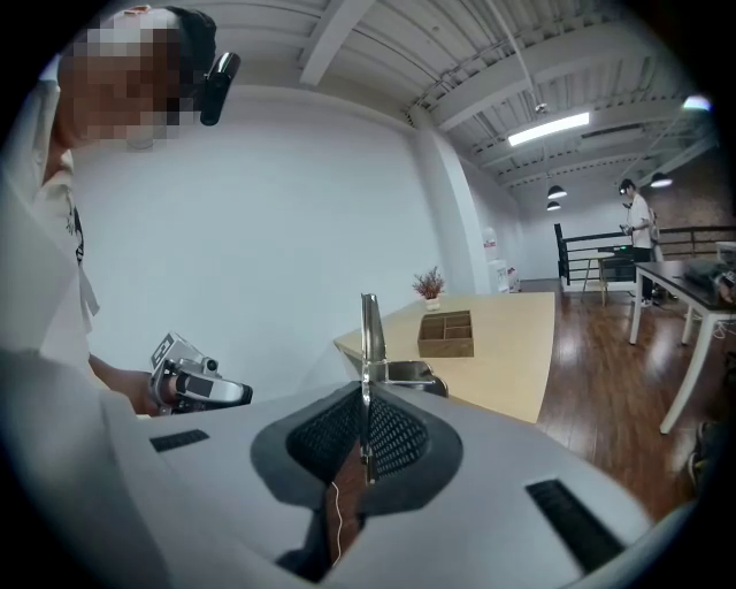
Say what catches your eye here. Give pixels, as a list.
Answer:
- narrow blade (369, 335)

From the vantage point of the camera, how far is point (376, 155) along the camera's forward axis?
1.22m

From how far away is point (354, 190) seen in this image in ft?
3.61

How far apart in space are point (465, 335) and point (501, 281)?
2.00 metres

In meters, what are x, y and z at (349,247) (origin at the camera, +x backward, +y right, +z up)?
(-1.076, -0.123, 0.300)

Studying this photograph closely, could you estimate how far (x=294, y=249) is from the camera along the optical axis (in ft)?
2.92

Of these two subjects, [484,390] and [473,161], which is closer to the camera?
[484,390]

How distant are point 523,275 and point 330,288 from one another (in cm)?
534.4

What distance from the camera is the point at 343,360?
103.1 cm

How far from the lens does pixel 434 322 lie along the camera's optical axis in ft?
2.09

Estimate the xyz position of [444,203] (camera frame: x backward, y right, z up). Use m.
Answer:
(-1.543, 0.765, 0.926)

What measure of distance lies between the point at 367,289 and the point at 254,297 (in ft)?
2.21

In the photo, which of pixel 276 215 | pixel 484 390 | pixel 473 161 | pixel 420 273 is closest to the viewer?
pixel 484 390

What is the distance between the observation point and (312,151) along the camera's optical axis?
3.026ft

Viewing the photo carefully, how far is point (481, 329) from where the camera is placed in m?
0.64

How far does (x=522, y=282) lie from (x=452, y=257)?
11.498ft

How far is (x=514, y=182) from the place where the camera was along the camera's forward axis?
10.051ft

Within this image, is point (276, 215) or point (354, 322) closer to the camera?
point (276, 215)
